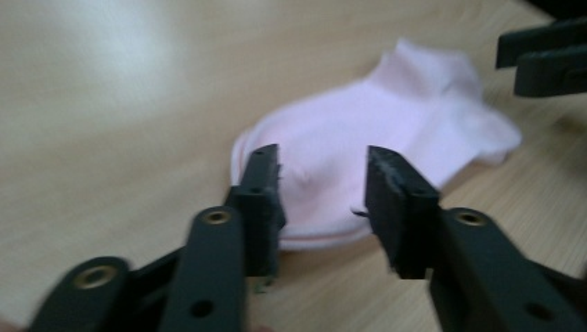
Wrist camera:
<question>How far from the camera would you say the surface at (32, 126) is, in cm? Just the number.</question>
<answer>11.5</answer>
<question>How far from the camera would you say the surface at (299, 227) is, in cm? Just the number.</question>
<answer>11.4</answer>
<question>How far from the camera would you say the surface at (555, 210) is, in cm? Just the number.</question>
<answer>16.9</answer>
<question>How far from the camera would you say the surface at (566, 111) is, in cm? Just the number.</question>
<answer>24.4</answer>
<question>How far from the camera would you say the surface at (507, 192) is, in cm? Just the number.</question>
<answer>16.6</answer>
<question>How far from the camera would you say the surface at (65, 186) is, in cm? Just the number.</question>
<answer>10.6</answer>
